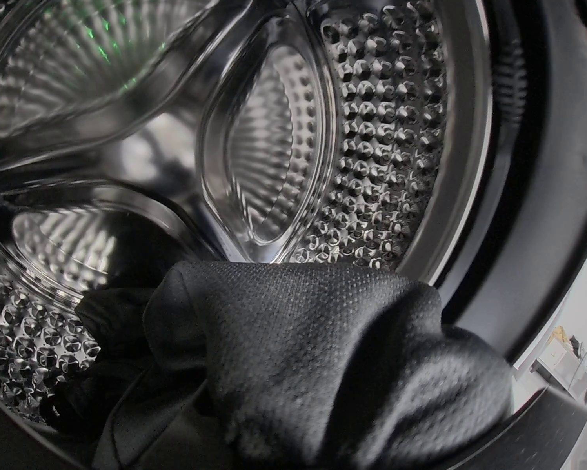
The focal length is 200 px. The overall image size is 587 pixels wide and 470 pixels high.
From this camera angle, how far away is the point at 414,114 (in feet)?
0.673

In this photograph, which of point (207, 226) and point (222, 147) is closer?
point (222, 147)

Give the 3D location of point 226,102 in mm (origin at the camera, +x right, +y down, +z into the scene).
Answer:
(-66, -139, 180)

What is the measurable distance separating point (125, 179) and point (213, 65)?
148 mm

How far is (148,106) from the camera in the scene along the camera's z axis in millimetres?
138

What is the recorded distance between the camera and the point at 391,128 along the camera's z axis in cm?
23.6

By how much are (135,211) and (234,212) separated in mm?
124

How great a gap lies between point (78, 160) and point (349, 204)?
1.152 feet

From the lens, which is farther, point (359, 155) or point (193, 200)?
point (359, 155)

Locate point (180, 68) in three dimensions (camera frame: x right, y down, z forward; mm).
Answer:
(-100, -159, 139)

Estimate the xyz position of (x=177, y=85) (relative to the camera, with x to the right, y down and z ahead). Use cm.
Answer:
(-10.4, -14.2, 14.4)

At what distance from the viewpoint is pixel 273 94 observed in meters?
0.232

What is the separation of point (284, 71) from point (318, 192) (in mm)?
197

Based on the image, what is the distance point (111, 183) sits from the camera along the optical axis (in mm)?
155

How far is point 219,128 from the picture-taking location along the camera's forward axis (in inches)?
7.47

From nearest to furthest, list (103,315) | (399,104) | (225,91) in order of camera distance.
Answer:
(103,315) < (225,91) < (399,104)

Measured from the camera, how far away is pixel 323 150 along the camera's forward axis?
332 mm

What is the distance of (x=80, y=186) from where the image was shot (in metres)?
0.137

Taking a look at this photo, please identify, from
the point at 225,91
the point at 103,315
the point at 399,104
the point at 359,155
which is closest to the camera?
the point at 103,315

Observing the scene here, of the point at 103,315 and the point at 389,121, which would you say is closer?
the point at 103,315

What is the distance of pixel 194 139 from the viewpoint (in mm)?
180

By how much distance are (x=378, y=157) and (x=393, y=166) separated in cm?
2.6

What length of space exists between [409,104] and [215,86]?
0.220 meters
